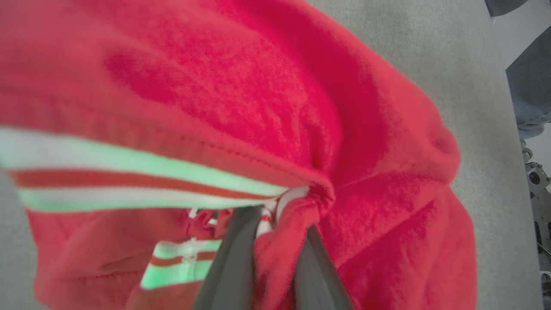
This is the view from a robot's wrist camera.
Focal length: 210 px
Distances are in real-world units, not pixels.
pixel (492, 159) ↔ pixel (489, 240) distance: 66 mm
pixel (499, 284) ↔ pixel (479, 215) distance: 48 mm
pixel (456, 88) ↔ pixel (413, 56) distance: 48 mm
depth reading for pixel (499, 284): 135 mm
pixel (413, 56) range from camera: 185 mm
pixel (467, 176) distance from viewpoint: 158 mm
